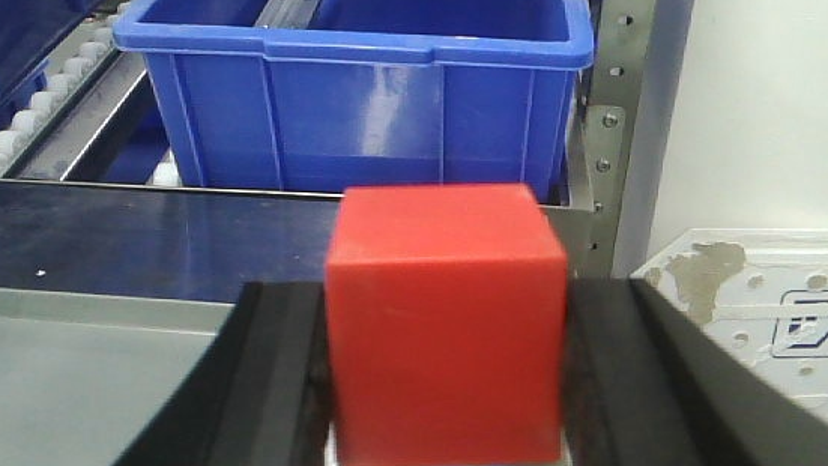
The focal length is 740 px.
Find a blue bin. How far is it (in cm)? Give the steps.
Location: (361, 50)
Opposite edges: (121, 16), (592, 35)
Size in the image = sqrt((592 - 121)^2 + (35 - 16)^2) = 471 px
Physical size ≈ 34.4 cm
Depth = focal length * physical size / size in the image = 740 * 34.4 / 471 = 54.0 cm
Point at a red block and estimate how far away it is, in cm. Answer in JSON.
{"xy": [447, 319], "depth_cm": 10.1}
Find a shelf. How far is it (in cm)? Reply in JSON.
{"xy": [625, 20], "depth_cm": 66.7}
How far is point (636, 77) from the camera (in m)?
0.68
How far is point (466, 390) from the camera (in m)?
0.11
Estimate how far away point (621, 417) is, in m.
0.08
